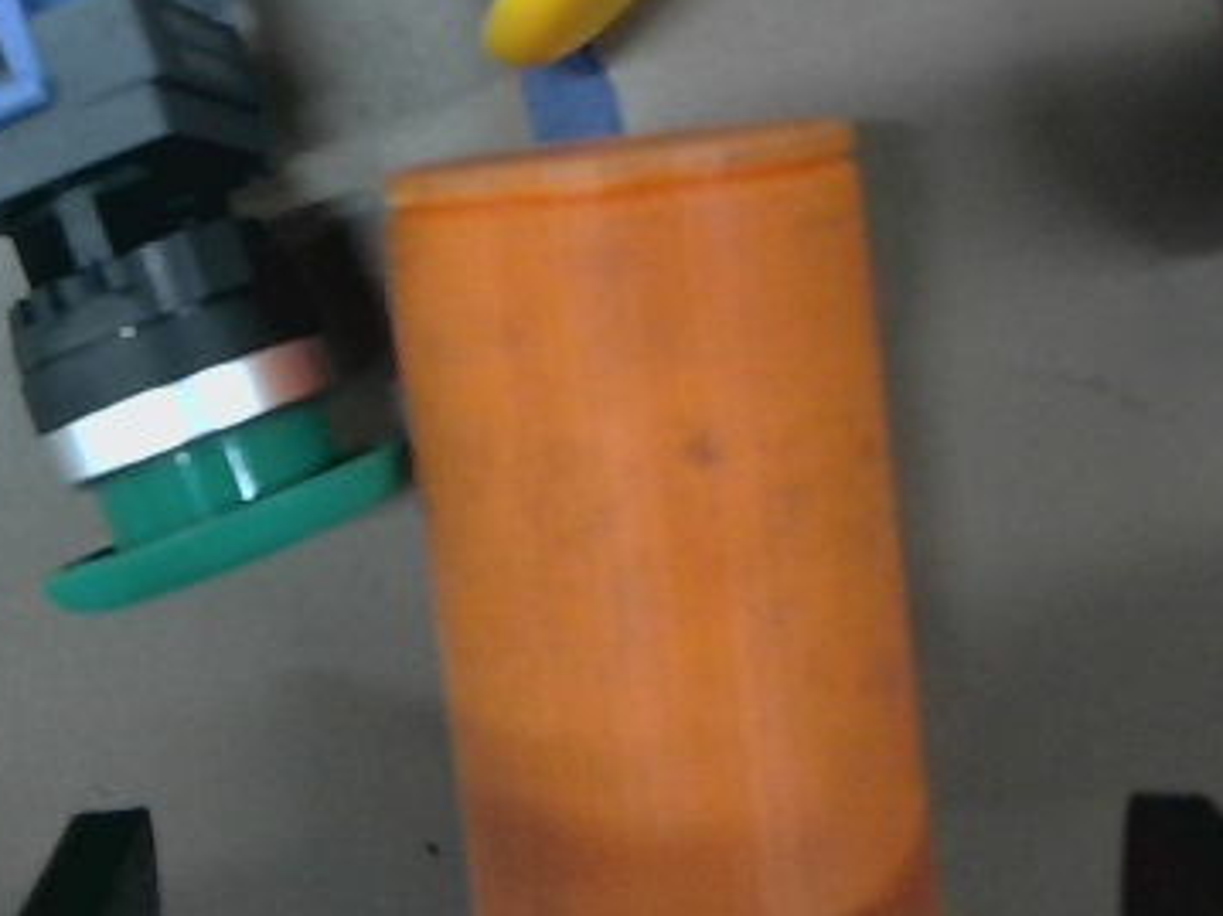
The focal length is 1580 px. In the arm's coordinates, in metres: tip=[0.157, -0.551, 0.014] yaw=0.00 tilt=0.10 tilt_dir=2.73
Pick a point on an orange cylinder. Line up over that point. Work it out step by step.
Orange cylinder: pixel (635, 318)
Where the gripper would land: (625, 837)
Gap right in the picture ≈ 0.002 m
Gap up in the picture ≈ 0.056 m
Picture right, in the arm's axes = (cos(yaw), sin(yaw)) = (cos(0.00), sin(0.00)) = (1.000, 0.000)
Picture up, in the arm's axes = (-sin(yaw), cos(yaw)) = (0.000, 1.000)
Move = gap right × picture right + gap up × picture up = 0.002 × (1.000, 0.000) + 0.056 × (0.000, 1.000) = (0.002, 0.056) m
New position = tip + move = (0.157, -0.551) + (0.002, 0.056) = (0.159, -0.495) m
Distance to move = √(0.002² + 0.056²) = 0.056 m
Lined up before moving (within 0.02 m)? 0.056 ≥ 0.02, so no
